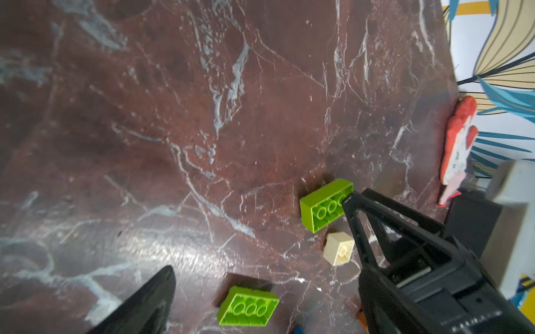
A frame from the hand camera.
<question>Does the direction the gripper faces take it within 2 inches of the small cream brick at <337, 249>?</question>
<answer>nope</answer>
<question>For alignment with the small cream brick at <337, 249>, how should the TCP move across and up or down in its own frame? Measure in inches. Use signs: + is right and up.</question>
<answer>[3.5, -4.2]</answer>
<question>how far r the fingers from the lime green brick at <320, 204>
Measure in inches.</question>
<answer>4.9</answer>
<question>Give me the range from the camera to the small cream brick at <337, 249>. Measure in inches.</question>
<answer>9.3</answer>
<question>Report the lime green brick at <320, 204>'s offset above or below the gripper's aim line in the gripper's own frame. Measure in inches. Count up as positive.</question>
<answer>-1.6</answer>
